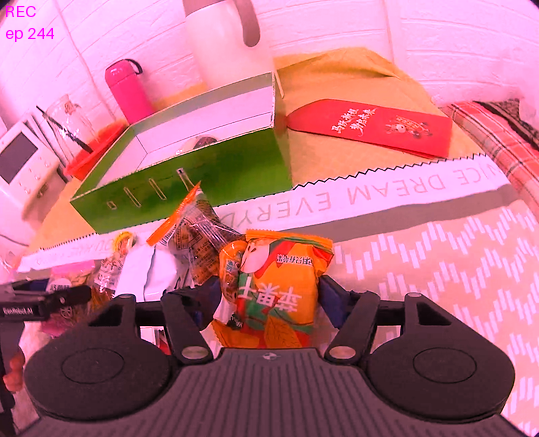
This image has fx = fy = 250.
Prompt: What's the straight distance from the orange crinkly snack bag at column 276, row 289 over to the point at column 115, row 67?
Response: 49.5 cm

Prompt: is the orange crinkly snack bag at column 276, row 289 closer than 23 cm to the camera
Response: yes

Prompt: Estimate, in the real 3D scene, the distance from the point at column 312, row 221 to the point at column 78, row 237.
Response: 35.7 cm

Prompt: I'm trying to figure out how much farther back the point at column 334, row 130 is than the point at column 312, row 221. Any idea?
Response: 8.1 cm

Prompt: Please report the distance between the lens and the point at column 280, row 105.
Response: 27.2 cm

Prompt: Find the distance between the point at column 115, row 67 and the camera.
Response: 34.8 cm

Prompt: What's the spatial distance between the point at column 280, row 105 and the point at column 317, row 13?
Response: 27.9 cm

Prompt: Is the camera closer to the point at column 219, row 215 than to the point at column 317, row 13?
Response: yes

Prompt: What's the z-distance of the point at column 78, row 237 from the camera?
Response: 31.1 cm

